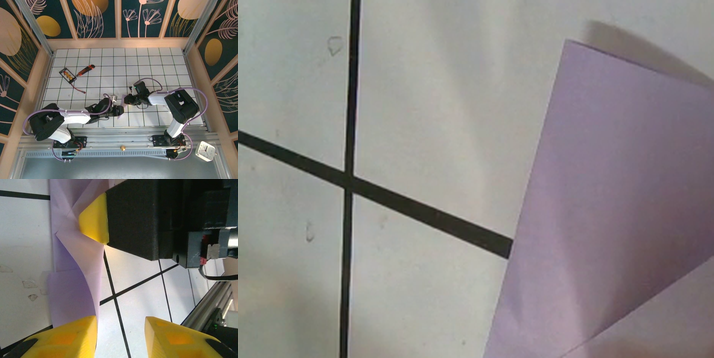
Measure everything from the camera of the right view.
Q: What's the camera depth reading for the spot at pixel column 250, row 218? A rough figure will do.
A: 19 centimeters
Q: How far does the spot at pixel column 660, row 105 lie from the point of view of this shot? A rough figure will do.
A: 8 centimeters
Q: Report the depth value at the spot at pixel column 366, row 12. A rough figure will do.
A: 13 centimeters
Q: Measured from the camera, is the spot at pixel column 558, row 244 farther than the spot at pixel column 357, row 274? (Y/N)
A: N
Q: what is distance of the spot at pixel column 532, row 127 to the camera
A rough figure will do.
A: 10 centimeters
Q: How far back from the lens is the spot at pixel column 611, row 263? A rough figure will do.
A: 9 centimeters
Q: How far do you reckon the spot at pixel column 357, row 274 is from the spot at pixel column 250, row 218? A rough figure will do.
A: 6 centimeters
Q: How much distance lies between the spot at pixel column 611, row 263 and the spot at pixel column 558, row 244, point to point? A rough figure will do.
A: 1 centimeter
